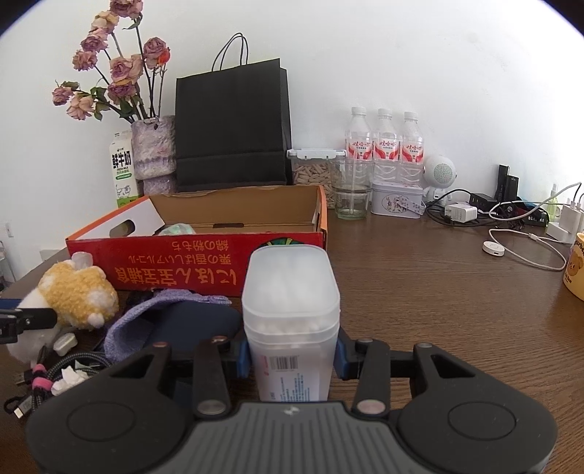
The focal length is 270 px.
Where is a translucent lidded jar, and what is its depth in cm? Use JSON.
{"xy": [291, 310], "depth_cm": 9.7}
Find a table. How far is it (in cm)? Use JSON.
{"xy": [438, 292], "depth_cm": 26.8}
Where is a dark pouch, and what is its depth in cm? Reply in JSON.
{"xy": [190, 325], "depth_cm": 16.8}
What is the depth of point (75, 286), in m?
0.183
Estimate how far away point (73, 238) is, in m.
0.268
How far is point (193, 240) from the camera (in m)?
0.242
